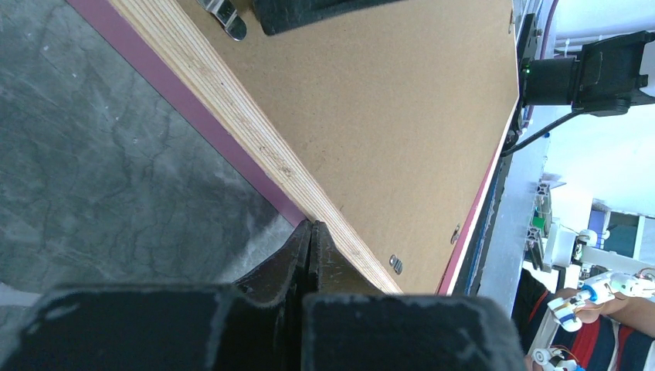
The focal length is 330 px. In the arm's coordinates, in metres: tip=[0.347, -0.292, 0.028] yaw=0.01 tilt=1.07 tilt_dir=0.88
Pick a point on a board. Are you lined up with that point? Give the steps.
Board: at (362, 100)
Spot straight below the gripper: (283, 219)
Offset right in the image: about 0.046 m
Offset up in the image: about 0.059 m
Image right, in the arm's axes = (cos(yaw), sin(yaw)) = (cos(0.01), sin(0.01)) = (1.000, 0.010)
Image up, in the arm's axes = (-sin(yaw), cos(yaw)) = (-0.010, 1.000)
Move = offset right * image right + offset up * image up = 0.046 * (1.000, 0.010) + 0.059 * (-0.010, 1.000) = (0.045, 0.059) m
New position = tip + move = (0.347, -0.292) + (0.045, 0.059) = (0.392, -0.233) m
Length of the move = sqrt(0.045^2 + 0.059^2) = 0.074 m
Lined up (within 0.02 m)? 0.074 >= 0.02, so no
